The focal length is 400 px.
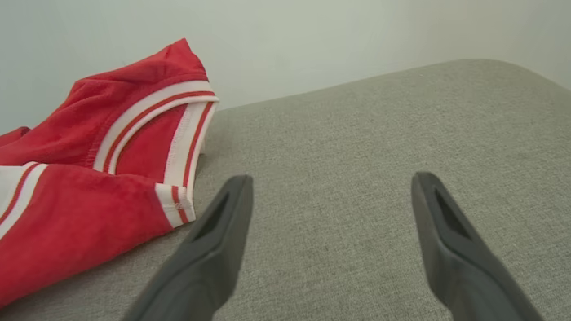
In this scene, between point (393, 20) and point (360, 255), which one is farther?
point (393, 20)

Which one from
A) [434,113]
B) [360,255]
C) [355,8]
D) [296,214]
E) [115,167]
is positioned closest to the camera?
[360,255]

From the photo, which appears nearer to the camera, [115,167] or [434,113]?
[115,167]

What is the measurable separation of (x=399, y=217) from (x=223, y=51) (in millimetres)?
401

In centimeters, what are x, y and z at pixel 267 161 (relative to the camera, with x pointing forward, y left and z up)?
(31.8, 1.4, -0.1)

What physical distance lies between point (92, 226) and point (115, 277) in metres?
0.03

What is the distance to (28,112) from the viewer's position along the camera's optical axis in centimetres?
58.4

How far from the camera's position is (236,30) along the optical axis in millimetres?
549

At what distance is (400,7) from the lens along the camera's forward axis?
1.785 ft

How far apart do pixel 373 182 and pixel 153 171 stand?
0.503 feet

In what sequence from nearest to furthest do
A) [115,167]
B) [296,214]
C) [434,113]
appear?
[296,214] < [115,167] < [434,113]

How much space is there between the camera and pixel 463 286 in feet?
0.24

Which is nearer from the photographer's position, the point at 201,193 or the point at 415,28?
the point at 201,193

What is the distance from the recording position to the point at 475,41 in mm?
574

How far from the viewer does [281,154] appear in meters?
0.33

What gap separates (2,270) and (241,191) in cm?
18.4

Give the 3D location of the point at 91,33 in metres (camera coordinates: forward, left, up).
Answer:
(0.539, 0.244, 0.162)

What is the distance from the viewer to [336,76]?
1.938 ft

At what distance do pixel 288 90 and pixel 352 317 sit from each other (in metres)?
0.44

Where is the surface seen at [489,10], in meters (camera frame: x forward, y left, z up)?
(0.551, -0.303, 0.224)

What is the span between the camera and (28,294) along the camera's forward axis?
231mm

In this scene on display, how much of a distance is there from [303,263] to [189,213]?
0.08 metres

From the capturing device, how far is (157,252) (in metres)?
0.26
